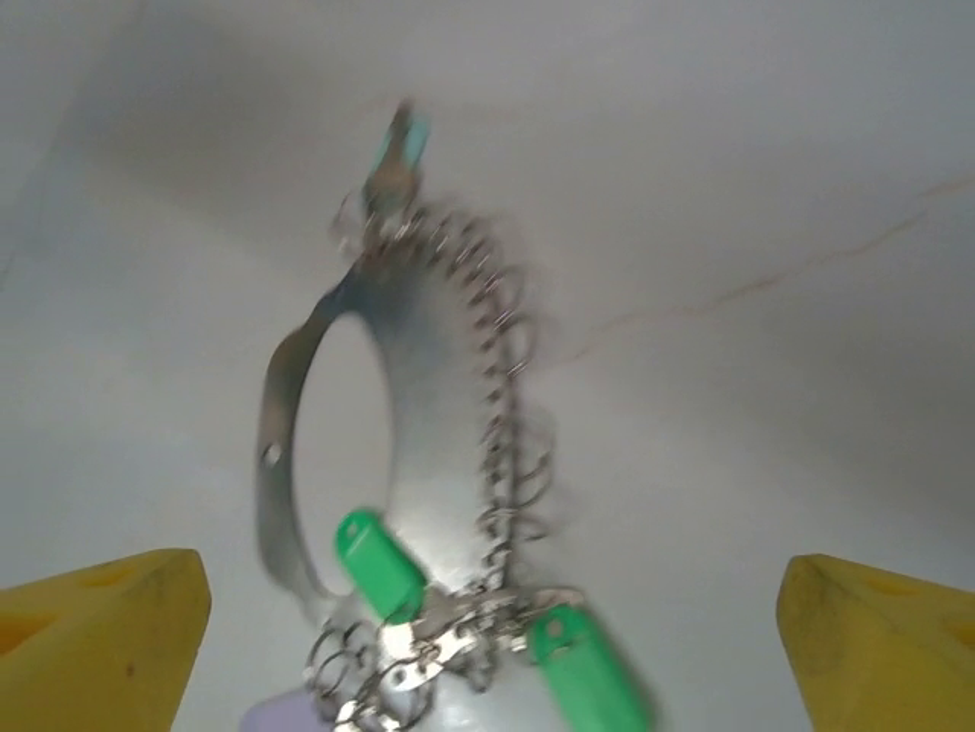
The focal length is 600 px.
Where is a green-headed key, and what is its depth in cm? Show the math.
Position in the image: (594, 690)
Edge pixels: (554, 694), (618, 659)
Apparent size = sqrt((618 - 554)^2 + (694 - 659)^2) = 73 px
Physical size: about 2.4 cm
Depth = focal length * physical size / apparent size = 600 * 2.4 / 73 = 19.7 cm
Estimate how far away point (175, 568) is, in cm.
8.6
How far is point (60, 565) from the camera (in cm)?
29.7
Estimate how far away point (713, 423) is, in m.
0.189
